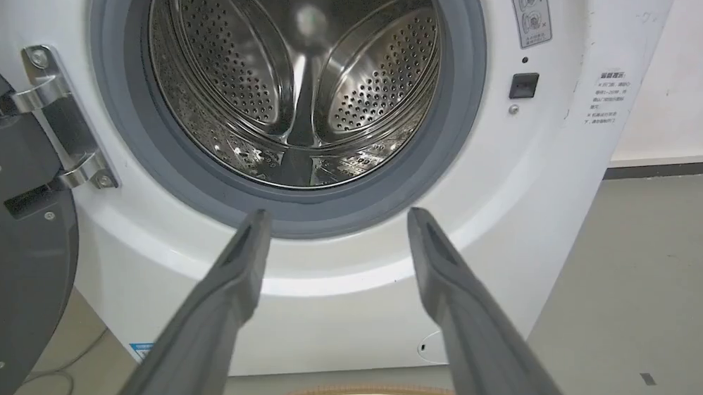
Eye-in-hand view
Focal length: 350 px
(1) What distance is there between the spot at pixel (247,393) and the spot at pixel (644,16)?
a: 34.1 cm b: 16.7 cm c: 8.2 cm d: 69.6 cm
Solution: d: 69.6 cm
(2) What's the z-distance of the spot at pixel (247,393) from the camera?
a: 247.2 cm b: 119.0 cm c: 57.3 cm d: 27.6 cm
Solution: c: 57.3 cm
(3) Find the distance between the spot at pixel (121,35) and the camera.
a: 40.9 cm b: 27.2 cm
Solution: b: 27.2 cm
(4) The spot at pixel (644,16) and the spot at pixel (132,311): which of them is farther from the lens?
a: the spot at pixel (132,311) b: the spot at pixel (644,16)
Solution: a: the spot at pixel (132,311)
(5) Estimate how far the spot at pixel (132,311) lies from the spot at pixel (637,353) in the physical scene.
a: 81.8 cm b: 42.5 cm
Solution: a: 81.8 cm
(6) Say the depth of the spot at pixel (637,353).
a: 30.3 cm b: 59.1 cm
Solution: b: 59.1 cm
(7) At what distance from the camera does the spot at pixel (297,189) appear?
a: 28.2 cm b: 46.1 cm
Solution: b: 46.1 cm
